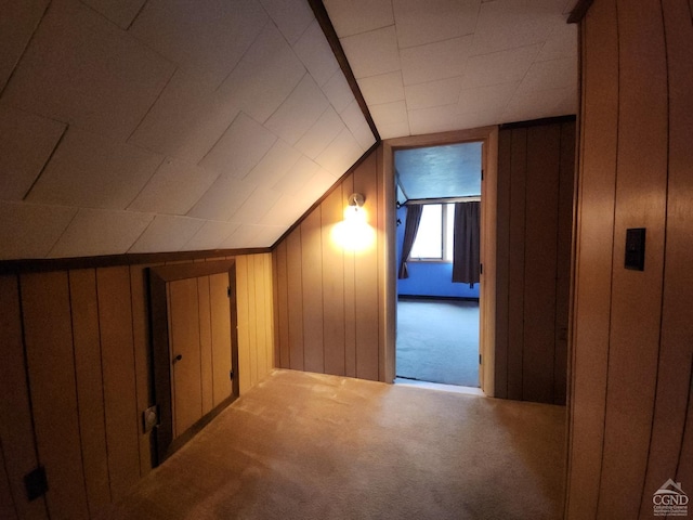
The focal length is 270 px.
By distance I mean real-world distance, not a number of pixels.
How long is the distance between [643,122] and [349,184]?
1.73 metres

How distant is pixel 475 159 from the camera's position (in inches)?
119

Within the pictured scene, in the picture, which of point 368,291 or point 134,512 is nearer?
point 134,512

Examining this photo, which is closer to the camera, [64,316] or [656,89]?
[656,89]

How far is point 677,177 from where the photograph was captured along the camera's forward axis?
602mm

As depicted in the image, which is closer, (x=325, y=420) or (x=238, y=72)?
(x=238, y=72)

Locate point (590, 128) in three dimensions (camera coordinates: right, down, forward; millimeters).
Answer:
(857, -462, 958)

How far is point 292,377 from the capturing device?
7.86ft

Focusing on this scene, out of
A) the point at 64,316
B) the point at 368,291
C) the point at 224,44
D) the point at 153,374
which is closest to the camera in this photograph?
the point at 224,44

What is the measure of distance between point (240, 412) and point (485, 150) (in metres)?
2.58

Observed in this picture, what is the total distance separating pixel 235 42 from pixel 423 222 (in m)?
5.90

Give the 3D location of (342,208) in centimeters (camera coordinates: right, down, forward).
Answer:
(-3, -43, 227)

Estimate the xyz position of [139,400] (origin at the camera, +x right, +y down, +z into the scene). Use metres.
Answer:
(-1.05, 0.71, 1.38)

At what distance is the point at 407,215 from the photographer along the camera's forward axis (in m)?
6.25

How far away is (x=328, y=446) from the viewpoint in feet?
5.13

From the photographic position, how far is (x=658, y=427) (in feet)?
2.16

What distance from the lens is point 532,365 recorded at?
2002 mm

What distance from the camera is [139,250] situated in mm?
1347

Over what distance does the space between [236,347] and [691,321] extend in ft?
7.26

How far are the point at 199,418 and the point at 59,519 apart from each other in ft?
2.24

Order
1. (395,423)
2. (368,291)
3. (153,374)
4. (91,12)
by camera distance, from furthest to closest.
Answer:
(368,291) > (395,423) > (153,374) > (91,12)

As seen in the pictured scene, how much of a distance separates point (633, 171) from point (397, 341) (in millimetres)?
2951

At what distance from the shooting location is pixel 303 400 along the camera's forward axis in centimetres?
203
